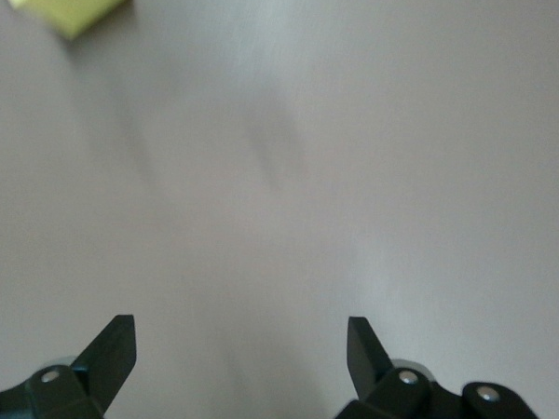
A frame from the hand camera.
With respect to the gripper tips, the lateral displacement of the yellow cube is 12.5 cm to the left.
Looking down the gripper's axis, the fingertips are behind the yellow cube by 10.4 cm.
